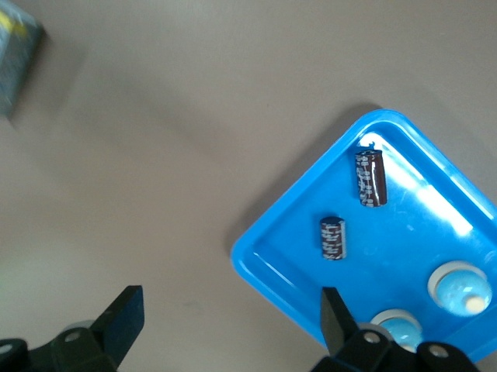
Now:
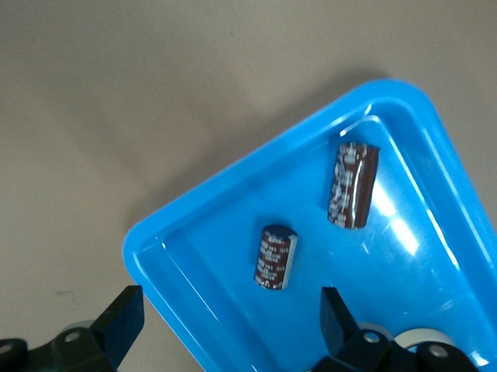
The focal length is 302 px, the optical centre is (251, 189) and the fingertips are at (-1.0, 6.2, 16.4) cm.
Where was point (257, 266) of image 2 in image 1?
[322, 247]
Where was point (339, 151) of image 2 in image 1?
[356, 159]
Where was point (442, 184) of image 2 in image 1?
[430, 164]
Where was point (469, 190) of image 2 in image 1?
[450, 165]
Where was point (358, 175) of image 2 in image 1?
[373, 171]
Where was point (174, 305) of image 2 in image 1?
[273, 289]
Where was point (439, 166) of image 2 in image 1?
[425, 153]
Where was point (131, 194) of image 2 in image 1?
[224, 222]
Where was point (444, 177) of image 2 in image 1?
[430, 160]
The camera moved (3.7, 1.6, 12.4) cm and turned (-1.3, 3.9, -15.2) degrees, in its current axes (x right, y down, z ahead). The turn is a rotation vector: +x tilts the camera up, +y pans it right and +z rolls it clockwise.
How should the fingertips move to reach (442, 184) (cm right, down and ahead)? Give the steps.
Same point in image 1: (430, 164)
Lens distortion: small
Without the rotation = (430, 164) rotated by (1.3, -3.9, 15.2) degrees = (405, 202)
Disparity in x = 405 − 442 = -37 px
Pixels from centre = 405 − 251 = 154 px
Depth = (focal length × move right − pixels from centre × move ahead) ÷ disparity = (302 × 3.7 − 154 × 12.4) ÷ (-37) = (1117.4 − 1909.6) ÷ (-37) = -792.2 ÷ (-37) = 21.4 cm
Right of the camera ≈ 13.7 cm
Down from the camera ≈ -0.3 cm
From the fingertips = (right, down, depth) − fingertips = (13.7, -0.3, 21.4) − (-1.0, 6.2, 16.4) = (14.7, -6.5, 5.0) cm
Would the fingertips close on that exact spot? no
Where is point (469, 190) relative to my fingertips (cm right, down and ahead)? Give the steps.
Same point in image 1: (450, 165)
Lens distortion: small
Without the rotation = (450, 165) rotated by (1.3, -3.9, 15.2) degrees = (422, 208)
Disparity in x = 422 − 469 = -47 px
Pixels from centre = 422 − 251 = 171 px
Depth = (focal length × move right − pixels from centre × move ahead) ÷ disparity = (302 × 3.7 − 171 × 12.4) ÷ (-47) = (1117.4 − 2120.4) ÷ (-47) = -1003 ÷ (-47) = 21.3 cm
Right of the camera ≈ 15.6 cm
Down from the camera ≈ 0.1 cm
From the fingertips = (right, down, depth) − fingertips = (15.6, 0.1, 21.3) − (-1.0, 6.2, 16.4) = (16.6, -6.1, 4.9) cm
Would the fingertips close on that exact spot? no
